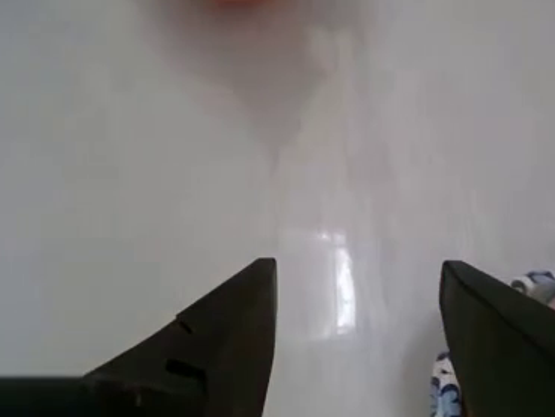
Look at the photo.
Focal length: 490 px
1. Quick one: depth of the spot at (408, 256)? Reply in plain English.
That's 38.1 cm.
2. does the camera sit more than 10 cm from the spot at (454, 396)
yes
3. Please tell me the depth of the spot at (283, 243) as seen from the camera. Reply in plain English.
37.5 cm from the camera.
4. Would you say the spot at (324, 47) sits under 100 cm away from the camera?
yes
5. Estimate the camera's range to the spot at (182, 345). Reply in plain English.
The spot at (182, 345) sits about 6.8 cm away.
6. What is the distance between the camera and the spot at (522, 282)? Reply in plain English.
Roughly 32.3 cm.
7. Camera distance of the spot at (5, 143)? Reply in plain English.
The depth is 37.9 cm.
